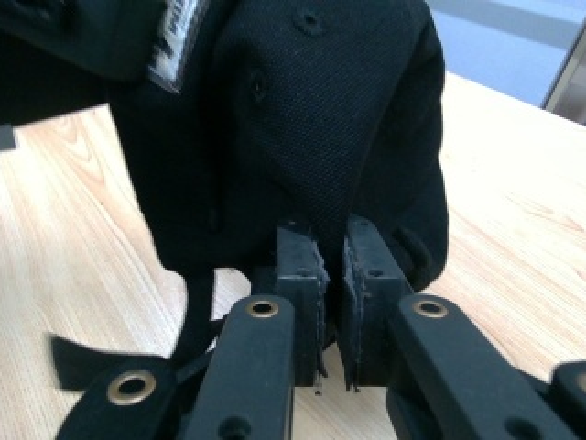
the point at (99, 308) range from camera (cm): 24.1
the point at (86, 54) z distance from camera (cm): 10.4
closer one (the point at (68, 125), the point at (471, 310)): point at (471, 310)
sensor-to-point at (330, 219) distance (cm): 10.0
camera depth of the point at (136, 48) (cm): 10.8
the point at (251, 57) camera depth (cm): 9.2
